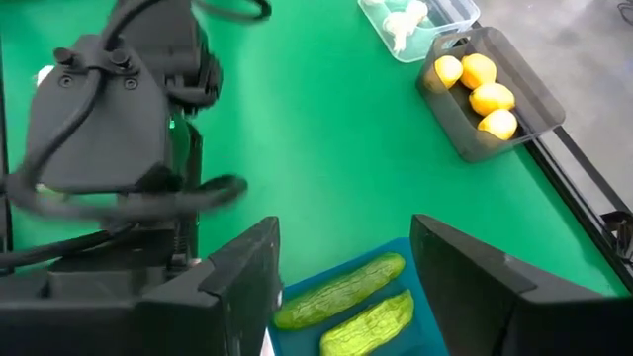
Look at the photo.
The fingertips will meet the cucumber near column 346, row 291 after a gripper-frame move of 24 mm right, 193 mm down and 199 mm forward.
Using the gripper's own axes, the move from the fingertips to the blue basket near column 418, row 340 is 113 mm right, 261 mm down and 193 mm forward.
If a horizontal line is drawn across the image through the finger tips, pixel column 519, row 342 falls below it.
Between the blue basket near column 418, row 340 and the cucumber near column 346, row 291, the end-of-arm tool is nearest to the cucumber.
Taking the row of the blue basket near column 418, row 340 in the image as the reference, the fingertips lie above it.
